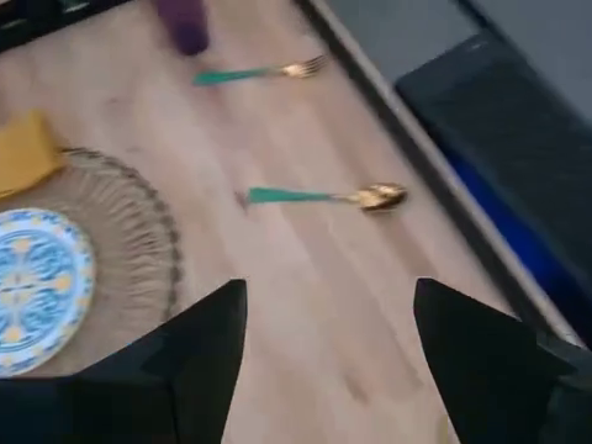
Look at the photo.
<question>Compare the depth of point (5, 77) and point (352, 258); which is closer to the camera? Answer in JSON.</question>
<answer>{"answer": "point (352, 258)"}</answer>
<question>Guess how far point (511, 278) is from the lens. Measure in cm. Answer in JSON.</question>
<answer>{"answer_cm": 47.7}</answer>
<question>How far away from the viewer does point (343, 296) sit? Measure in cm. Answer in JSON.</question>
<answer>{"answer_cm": 48.5}</answer>
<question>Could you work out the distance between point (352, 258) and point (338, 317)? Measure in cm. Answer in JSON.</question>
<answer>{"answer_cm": 7.5}</answer>
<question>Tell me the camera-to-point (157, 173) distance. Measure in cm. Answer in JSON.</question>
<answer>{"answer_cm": 54.6}</answer>
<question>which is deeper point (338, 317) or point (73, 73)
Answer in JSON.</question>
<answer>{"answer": "point (73, 73)"}</answer>
